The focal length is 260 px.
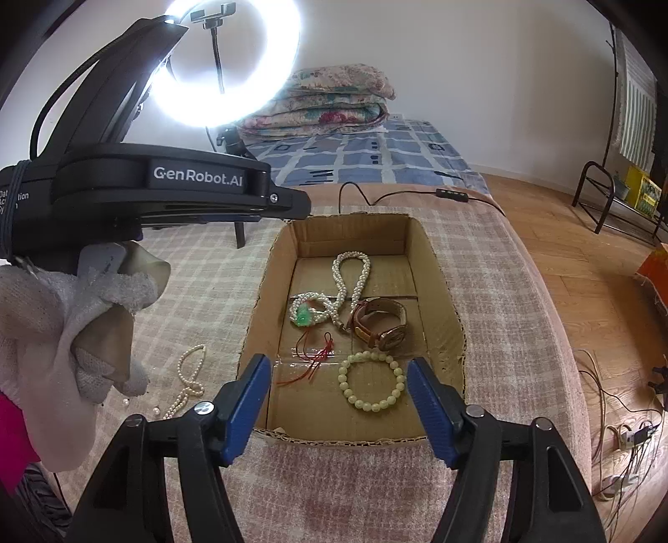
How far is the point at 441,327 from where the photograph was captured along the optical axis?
0.224 metres

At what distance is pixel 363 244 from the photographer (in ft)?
1.119

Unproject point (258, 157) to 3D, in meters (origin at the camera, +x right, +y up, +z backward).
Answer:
(-0.280, 0.480, -0.812)

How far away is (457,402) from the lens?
80 mm

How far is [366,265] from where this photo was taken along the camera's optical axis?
1.055 ft

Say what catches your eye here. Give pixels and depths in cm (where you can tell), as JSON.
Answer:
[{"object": "small pearl strand", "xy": [188, 382]}, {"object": "wood floor", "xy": [606, 293]}, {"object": "brown leather watch", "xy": [382, 324]}, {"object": "green pendant", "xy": [303, 316], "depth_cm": 28.2}, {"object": "long pearl necklace", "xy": [351, 276]}, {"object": "red cord", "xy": [320, 359]}]

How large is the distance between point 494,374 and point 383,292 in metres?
0.159

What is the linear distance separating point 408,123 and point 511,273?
118.3cm

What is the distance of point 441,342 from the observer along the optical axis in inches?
8.67

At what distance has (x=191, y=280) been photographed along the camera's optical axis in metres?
0.358

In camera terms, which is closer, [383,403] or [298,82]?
[383,403]

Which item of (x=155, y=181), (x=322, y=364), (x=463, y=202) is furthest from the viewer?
(x=463, y=202)

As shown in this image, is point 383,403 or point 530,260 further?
point 530,260

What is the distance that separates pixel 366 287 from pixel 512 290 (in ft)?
0.645

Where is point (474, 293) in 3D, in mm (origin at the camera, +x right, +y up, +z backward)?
(172, -4, -288)

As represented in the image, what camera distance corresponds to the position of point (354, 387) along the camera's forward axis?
0.222 meters

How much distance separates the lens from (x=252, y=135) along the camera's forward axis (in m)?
0.966

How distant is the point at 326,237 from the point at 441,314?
0.603ft
